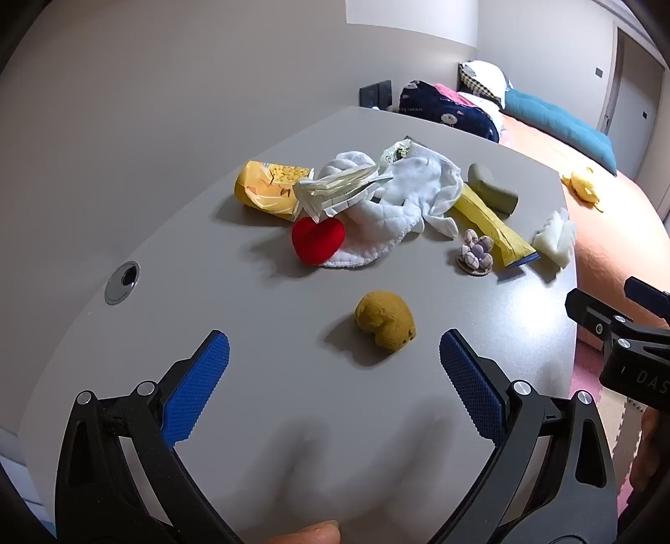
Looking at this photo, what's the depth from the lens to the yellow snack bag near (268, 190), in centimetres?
Its depth is about 28.9 cm.
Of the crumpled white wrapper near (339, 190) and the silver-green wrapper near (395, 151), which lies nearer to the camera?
The crumpled white wrapper is closer to the camera.
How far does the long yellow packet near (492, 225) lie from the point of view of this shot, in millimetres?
Roughly 227 mm.
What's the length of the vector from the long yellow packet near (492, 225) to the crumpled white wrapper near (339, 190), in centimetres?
I get 15.9 cm.
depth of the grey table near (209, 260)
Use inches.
Around 10.0 in.
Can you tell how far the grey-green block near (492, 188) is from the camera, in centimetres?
It's about 26.0 cm away.
